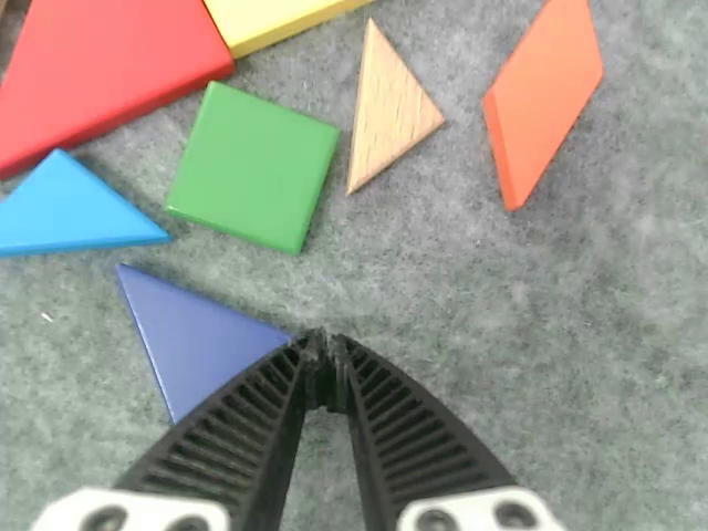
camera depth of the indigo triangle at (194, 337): 122 mm.
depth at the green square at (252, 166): 127 mm.
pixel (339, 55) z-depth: 145 mm.
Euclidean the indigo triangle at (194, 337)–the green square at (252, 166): 45 mm.
